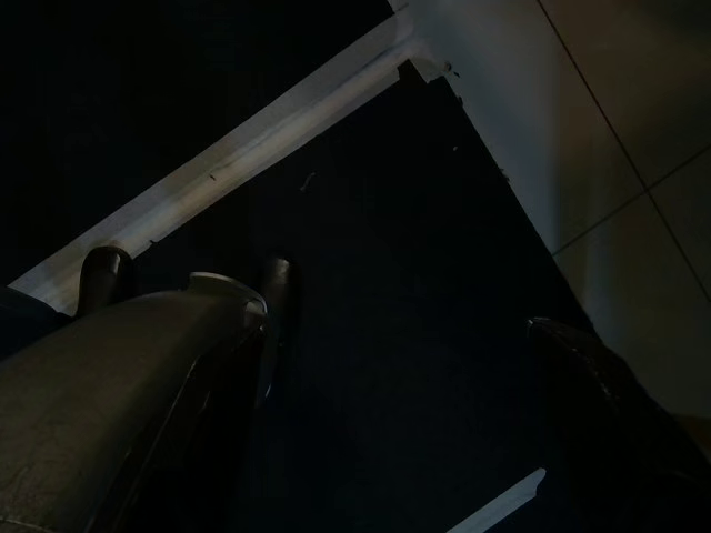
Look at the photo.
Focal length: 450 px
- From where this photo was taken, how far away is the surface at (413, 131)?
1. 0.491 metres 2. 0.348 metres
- 1
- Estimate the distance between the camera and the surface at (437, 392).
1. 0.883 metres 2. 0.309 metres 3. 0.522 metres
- 3
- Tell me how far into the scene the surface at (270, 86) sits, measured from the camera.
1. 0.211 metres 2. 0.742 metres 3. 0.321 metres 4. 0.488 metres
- 4
